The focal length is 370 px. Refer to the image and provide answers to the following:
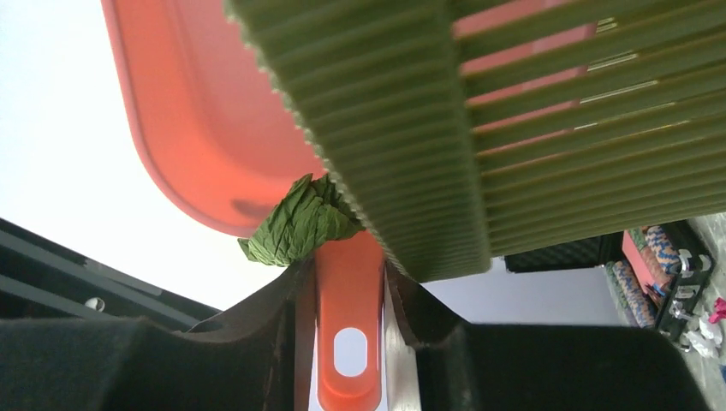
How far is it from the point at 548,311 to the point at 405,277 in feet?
3.458

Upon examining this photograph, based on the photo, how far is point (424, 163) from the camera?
0.207 ft

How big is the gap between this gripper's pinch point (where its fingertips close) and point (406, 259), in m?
0.059

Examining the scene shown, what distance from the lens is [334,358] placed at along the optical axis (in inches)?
4.96

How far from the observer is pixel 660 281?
0.546 meters

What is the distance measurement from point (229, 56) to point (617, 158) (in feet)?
0.408

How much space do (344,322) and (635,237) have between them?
658 mm

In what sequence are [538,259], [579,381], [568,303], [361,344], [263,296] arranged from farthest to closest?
[568,303] → [538,259] → [361,344] → [263,296] → [579,381]

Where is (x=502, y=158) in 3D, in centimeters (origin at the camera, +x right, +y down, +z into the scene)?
(2.4, -0.8, 6.7)

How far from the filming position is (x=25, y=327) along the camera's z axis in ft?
0.110

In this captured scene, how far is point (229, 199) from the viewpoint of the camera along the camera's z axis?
0.436 feet

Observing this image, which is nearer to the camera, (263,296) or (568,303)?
(263,296)

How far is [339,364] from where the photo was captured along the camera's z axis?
0.126 metres

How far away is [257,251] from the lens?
12.3 cm

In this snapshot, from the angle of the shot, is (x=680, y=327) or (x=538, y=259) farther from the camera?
(x=538, y=259)

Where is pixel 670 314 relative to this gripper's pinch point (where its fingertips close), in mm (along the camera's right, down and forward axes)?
(471, 152, 418)

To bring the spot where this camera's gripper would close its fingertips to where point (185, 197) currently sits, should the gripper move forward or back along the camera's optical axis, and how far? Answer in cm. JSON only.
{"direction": "back", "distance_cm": 2.5}

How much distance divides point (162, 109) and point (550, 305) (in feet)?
3.598

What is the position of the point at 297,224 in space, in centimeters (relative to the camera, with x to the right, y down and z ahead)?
(-2.3, 0.7, 11.9)

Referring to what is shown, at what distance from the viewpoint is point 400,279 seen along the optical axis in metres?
0.103

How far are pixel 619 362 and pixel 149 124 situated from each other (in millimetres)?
132

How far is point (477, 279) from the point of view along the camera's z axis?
44.10 inches

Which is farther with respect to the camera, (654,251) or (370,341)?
(654,251)

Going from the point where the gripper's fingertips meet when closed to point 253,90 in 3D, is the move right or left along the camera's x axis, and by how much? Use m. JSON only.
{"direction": "left", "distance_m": 0.037}

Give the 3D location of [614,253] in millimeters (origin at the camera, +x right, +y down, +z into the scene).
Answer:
(506, 104, 762)

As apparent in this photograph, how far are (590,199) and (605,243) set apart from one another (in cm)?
83.3

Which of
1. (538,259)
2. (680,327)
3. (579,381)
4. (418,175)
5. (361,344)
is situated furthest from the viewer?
(538,259)
